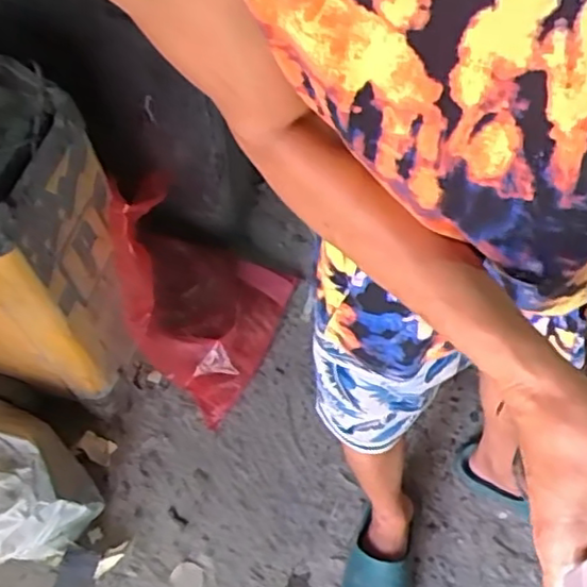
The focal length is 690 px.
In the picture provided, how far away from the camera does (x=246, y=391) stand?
4.405 feet

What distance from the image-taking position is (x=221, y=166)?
1.375m

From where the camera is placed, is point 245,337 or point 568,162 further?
point 245,337

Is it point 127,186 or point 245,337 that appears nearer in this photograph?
point 127,186

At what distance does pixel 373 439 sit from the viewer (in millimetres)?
830

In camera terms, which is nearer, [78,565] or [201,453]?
[78,565]

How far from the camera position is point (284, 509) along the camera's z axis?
1.222 meters

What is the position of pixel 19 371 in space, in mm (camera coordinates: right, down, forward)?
(-484, 138, 1226)

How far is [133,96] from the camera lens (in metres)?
1.219

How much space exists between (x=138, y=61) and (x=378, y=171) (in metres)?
0.979

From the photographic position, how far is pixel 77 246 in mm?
1110

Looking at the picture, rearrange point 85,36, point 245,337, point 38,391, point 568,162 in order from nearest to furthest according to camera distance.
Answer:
point 568,162 → point 85,36 → point 38,391 → point 245,337

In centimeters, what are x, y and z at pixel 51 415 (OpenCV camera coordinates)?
(-43.4, 21.8, 124.8)

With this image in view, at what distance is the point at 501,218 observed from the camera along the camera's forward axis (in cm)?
35.7

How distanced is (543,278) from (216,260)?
3.310 feet

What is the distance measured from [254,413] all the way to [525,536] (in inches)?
20.45

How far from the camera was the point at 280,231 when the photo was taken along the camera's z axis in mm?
1564

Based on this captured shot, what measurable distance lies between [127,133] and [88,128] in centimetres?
8.3

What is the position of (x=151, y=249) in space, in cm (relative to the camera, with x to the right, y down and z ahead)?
(-25.1, -7.8, 122.2)

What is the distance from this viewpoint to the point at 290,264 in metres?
1.540

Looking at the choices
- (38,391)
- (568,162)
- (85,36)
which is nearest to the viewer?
(568,162)

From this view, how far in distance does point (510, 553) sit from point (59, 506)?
734 mm

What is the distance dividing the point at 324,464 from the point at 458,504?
0.803 ft
